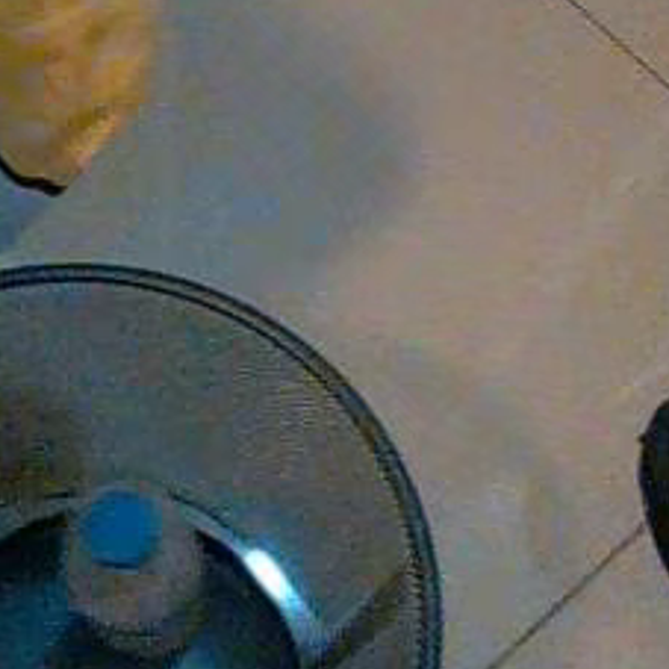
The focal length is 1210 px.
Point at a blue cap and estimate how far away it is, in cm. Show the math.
Location: (119, 523)
Endpoints: (81, 530), (157, 530)
Apparent span = 157 - 81 = 76 px
Real span ≈ 3.2 cm
Distance = focal length × real span / apparent span = 1210 × 3.2 / 76 = 50.9 cm
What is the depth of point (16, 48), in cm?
38.3
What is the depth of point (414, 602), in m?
0.436
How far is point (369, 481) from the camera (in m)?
0.460
